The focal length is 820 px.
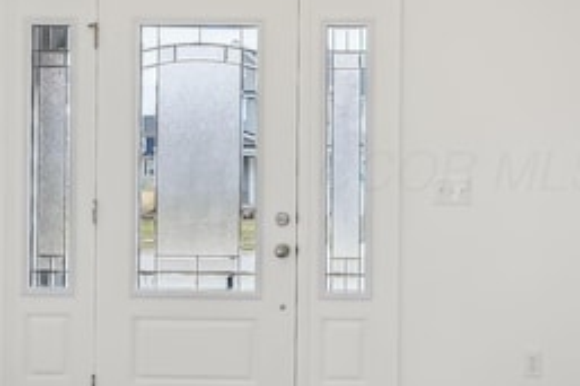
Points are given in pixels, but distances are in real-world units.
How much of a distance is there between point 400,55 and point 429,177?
1.92 ft

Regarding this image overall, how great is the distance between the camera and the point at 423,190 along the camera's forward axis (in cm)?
383

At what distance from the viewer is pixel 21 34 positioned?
4252 mm

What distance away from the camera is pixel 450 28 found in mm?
3780

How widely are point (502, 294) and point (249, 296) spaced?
46.9 inches

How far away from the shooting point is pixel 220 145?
13.2 feet

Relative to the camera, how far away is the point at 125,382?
13.7ft

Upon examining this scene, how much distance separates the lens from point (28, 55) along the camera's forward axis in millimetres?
4252

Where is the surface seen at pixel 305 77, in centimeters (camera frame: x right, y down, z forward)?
(8, -54, 391)

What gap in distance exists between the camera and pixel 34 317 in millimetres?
4277

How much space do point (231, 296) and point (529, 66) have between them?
1.77 m

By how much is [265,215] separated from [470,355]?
1166 mm

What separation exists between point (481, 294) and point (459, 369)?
0.36 meters

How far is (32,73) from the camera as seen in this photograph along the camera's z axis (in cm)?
426

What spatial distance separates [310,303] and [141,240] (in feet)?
2.82

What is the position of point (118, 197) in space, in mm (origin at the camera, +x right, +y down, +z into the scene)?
(-780, 18, 4142)

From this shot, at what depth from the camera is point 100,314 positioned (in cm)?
419

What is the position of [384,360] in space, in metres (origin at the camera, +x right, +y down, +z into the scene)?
(0.45, 0.78, 3.86)
